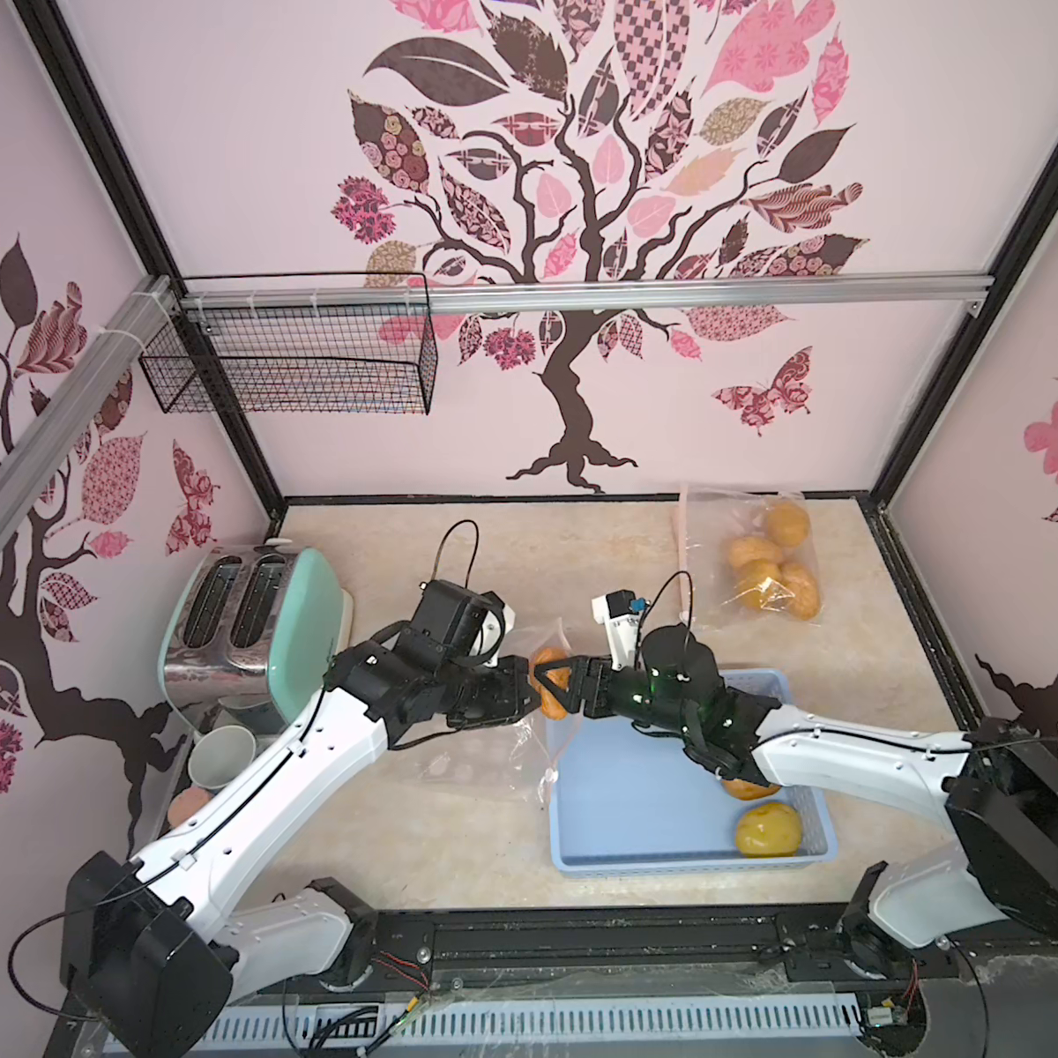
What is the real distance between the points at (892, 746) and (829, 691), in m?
0.48
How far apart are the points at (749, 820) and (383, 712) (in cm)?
54.2
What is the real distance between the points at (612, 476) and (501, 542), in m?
0.26
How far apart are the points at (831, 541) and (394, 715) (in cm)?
92.7
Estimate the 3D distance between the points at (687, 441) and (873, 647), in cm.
48.2
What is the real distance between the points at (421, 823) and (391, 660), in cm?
40.7
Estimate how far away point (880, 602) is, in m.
1.09
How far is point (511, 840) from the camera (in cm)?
83.7
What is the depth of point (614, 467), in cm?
123.5
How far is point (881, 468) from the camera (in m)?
1.24
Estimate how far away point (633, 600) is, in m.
0.75
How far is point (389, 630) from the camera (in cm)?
60.5
